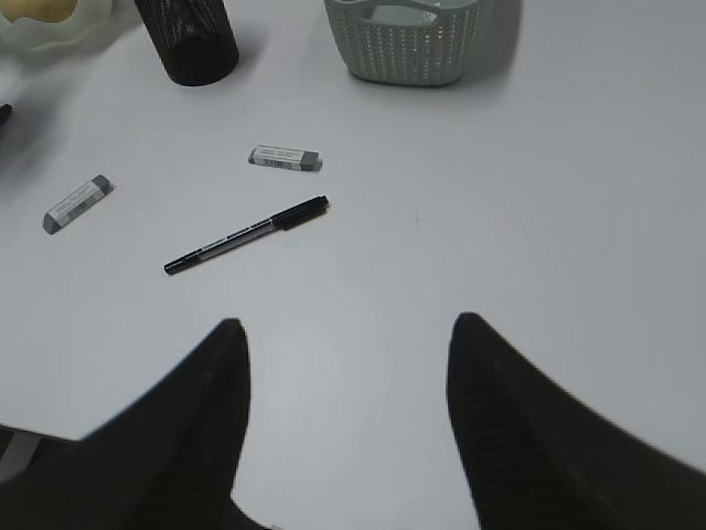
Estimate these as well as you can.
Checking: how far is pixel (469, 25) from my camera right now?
454 mm.

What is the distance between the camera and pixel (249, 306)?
393 mm.

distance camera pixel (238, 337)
108 mm.

